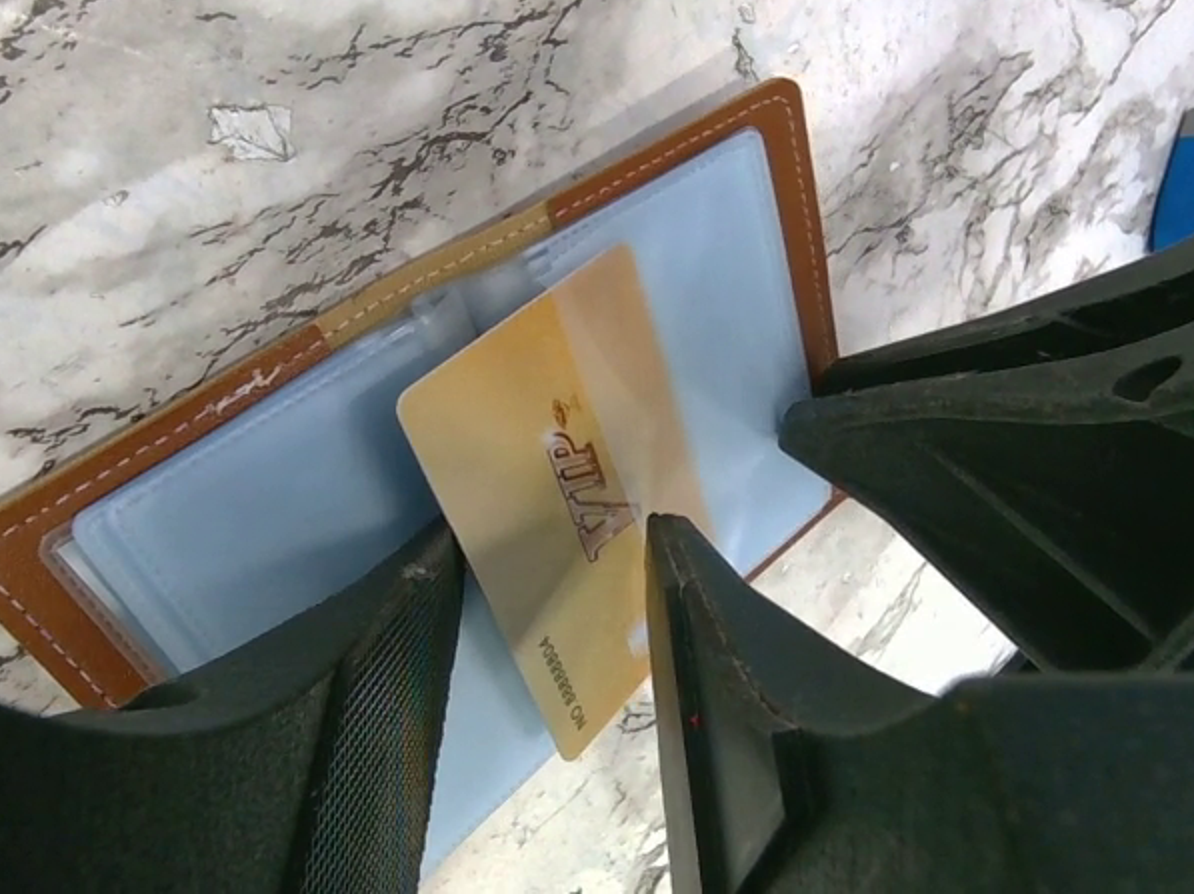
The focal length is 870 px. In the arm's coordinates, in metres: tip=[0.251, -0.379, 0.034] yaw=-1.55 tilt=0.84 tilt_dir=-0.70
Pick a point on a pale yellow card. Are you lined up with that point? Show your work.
Pale yellow card: at (543, 423)
Going straight down, the gripper lands at: (547, 528)
Offset right in the picture ≈ -0.001 m
Offset up in the picture ≈ 0.019 m
Picture right, in the arm's axes = (cos(yaw), sin(yaw)) = (cos(-1.55), sin(-1.55)) = (0.021, -1.000)
Picture up, in the arm's axes = (-sin(yaw), cos(yaw)) = (1.000, 0.021)
Move = offset right × picture right + offset up × picture up = -0.001 × (0.021, -1.000) + 0.019 × (1.000, 0.021) = (0.019, 0.001) m
Goal = tip + move = (0.251, -0.379) + (0.019, 0.001) = (0.270, -0.378) m
Distance to move = √(0.019² + 0.001²) = 0.019 m
Lined up (within 0.02 m)? 0.019 < 0.02, so yes
